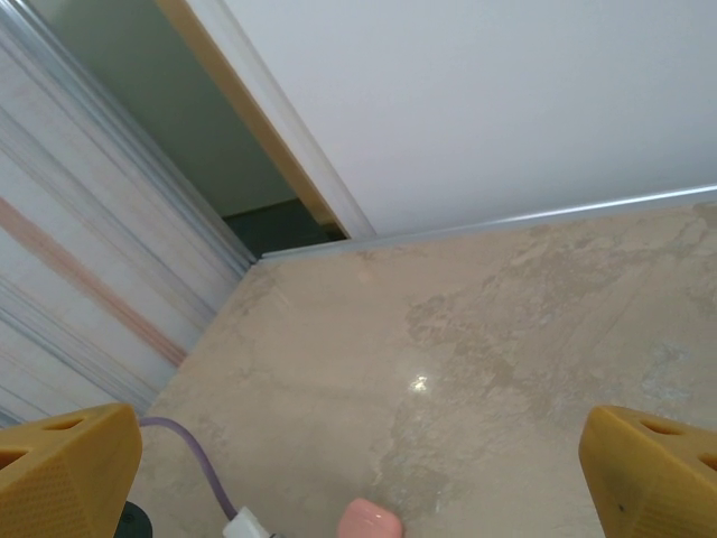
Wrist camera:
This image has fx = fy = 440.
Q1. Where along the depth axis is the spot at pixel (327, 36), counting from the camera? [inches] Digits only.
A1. 24.0

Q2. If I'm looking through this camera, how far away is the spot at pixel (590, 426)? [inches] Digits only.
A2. 3.6

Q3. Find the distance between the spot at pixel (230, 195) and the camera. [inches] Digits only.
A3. 139.2

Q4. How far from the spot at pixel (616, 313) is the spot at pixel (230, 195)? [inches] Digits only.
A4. 134.2

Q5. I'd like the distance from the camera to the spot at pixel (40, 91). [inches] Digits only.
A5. 28.5

